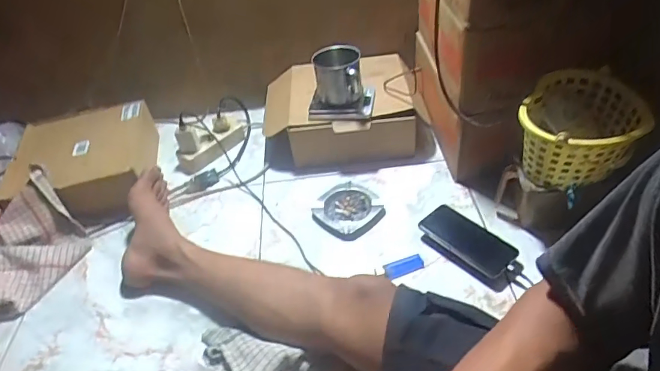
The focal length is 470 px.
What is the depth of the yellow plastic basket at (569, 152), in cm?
72.5
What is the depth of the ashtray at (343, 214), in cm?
88.4
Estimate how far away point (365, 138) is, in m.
0.974
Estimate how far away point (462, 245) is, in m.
0.778
